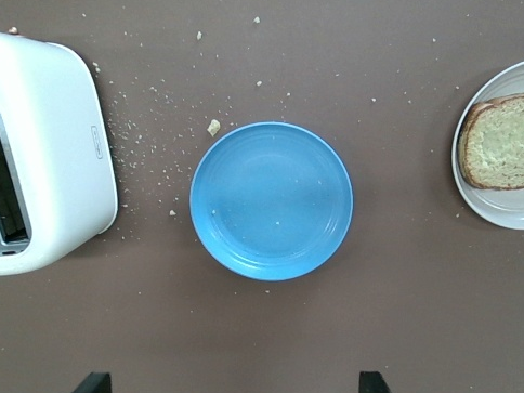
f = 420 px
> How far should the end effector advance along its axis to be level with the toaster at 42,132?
Ignoring sideways offset, the toaster at 42,132 is ahead of the fingertips along the gripper's axis by 8.8 in.
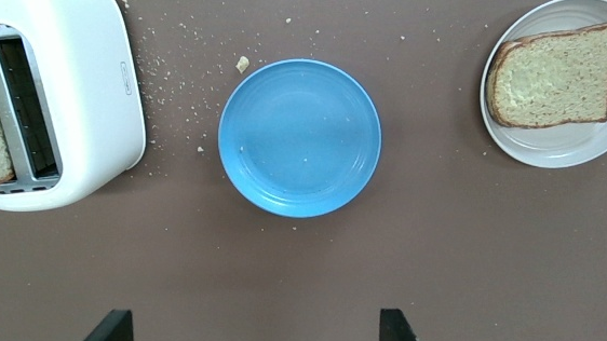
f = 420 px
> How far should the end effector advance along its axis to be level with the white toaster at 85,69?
Ignoring sideways offset, the white toaster at 85,69 is ahead of the fingertips along the gripper's axis by 9.4 in.
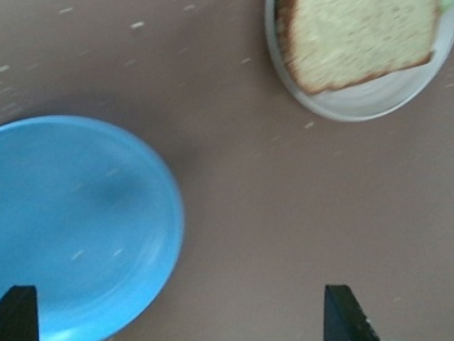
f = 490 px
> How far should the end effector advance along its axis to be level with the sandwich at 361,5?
Ignoring sideways offset, the sandwich at 361,5 is ahead of the fingertips along the gripper's axis by 8.4 in.
